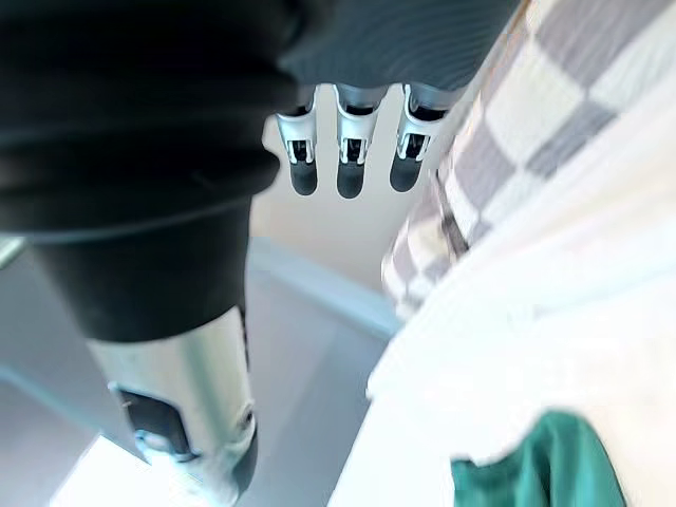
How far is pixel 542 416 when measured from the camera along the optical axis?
1.079ft

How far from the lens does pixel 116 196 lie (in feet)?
0.160

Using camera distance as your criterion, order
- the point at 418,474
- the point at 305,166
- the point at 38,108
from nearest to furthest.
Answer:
the point at 38,108 < the point at 305,166 < the point at 418,474

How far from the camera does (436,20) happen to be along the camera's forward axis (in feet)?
0.204

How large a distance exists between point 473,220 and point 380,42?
27.16 inches

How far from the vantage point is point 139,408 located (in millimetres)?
67

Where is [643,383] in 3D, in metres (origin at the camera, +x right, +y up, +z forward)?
(0.270, -0.102, 0.270)

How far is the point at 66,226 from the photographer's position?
1.91 inches

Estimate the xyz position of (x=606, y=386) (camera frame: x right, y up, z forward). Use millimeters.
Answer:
(264, -114, 300)

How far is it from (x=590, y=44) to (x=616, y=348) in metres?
0.333

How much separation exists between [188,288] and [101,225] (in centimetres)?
1.7

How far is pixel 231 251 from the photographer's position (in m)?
0.062

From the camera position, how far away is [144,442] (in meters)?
0.071

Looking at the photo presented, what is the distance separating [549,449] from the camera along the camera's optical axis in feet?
1.016

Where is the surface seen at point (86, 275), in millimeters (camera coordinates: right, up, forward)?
(-41, -2, 53)

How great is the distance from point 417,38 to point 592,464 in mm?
358

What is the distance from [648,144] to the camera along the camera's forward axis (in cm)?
32.5

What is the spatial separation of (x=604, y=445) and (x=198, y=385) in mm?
372

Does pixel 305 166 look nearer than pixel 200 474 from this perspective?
No

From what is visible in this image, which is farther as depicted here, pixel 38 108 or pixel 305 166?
pixel 305 166

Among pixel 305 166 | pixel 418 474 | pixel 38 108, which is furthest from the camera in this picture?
pixel 418 474

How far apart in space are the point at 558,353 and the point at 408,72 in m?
0.414

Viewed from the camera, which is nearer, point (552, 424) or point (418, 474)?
point (552, 424)
